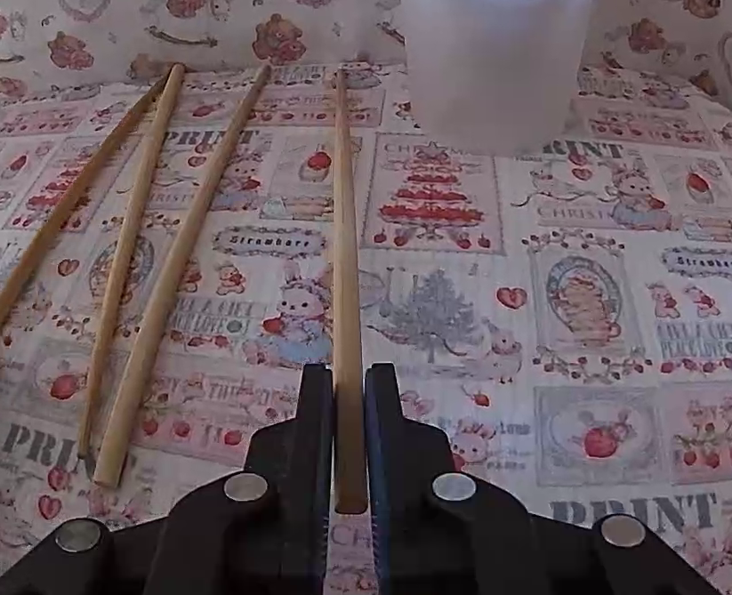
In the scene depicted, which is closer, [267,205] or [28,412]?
[28,412]

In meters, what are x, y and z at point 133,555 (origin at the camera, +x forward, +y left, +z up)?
(0.071, 0.034, -0.040)

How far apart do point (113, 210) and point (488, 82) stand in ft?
0.568

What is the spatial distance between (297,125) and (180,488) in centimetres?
17.8

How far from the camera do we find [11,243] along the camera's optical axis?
0.712ft

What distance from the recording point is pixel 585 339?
0.568 ft

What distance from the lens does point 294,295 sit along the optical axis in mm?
192

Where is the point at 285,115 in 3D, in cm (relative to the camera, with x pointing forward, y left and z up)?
(26.2, 4.0, 9.1)

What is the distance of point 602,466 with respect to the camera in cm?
14.5

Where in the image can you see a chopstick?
(344, 261)

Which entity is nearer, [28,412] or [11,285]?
[28,412]

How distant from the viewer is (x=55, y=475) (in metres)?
0.150

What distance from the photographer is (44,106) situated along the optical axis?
0.967 ft

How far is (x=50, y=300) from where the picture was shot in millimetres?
195

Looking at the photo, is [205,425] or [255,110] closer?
[205,425]

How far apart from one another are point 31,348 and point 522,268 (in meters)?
0.187

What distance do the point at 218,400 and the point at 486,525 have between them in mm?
113

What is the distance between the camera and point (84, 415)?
0.162 m
